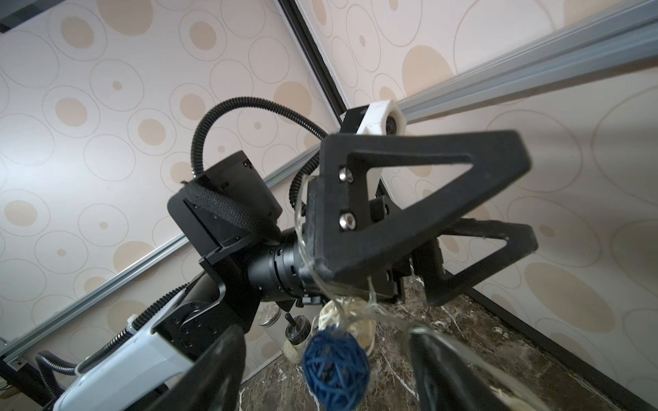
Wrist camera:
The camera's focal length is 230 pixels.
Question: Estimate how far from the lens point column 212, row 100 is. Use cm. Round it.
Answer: ~59 cm

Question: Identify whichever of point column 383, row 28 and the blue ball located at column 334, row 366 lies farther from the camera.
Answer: point column 383, row 28

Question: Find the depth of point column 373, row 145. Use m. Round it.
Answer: ~0.11 m

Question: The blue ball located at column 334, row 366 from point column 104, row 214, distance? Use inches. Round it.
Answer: ~29 in

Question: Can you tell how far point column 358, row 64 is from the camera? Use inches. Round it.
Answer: ~19 in

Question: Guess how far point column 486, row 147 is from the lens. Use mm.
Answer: ~82 mm

